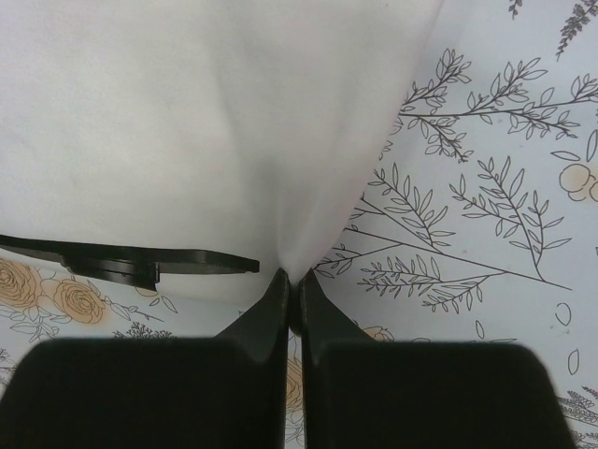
The camera's distance to the spot at [405, 152] comes out to 12.5 cm.
Measured from the camera, the spot at [376, 64] is 11.2 cm away.
The camera's distance to the spot at [435, 332] comes out to 15.3 cm.
Relative to the camera, the spot at [291, 288] sits at a depth of 12.4 cm.
